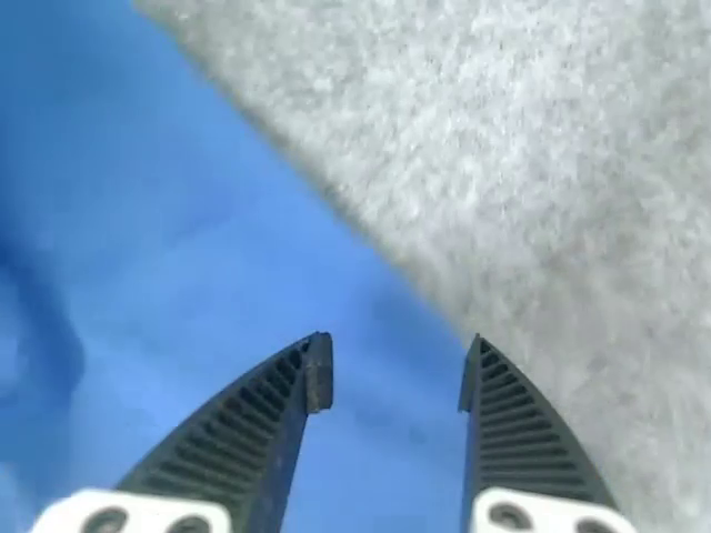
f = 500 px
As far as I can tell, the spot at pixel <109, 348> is 6.2 in from the camera.
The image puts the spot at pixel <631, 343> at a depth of 6.9 in.
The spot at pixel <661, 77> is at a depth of 6.0 in.
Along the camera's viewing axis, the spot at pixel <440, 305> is 6.5 in out.
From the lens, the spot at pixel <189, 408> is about 6.5 in away.
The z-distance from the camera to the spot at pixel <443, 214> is 6.2 in.
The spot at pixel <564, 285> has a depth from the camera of 6.6 in.
